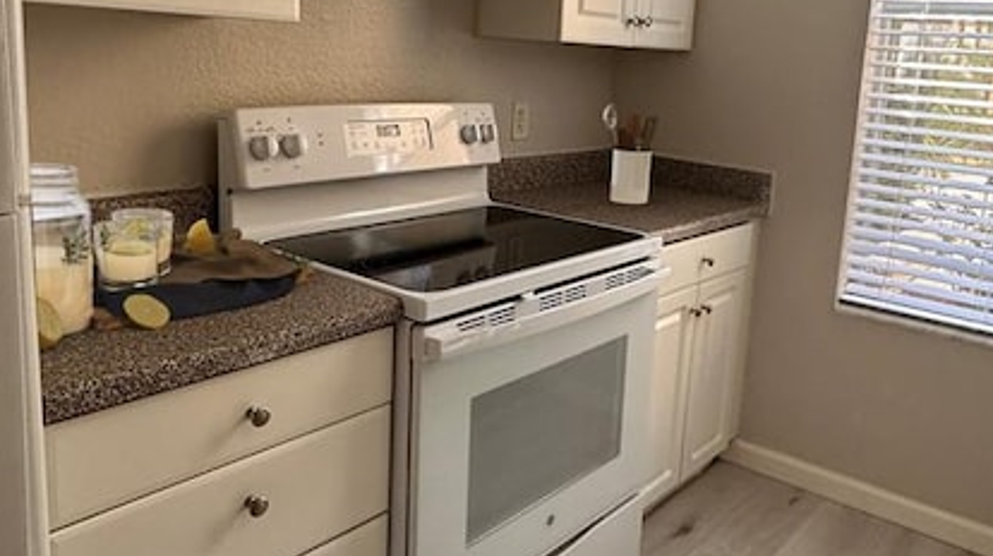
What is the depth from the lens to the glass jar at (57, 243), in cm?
121.7
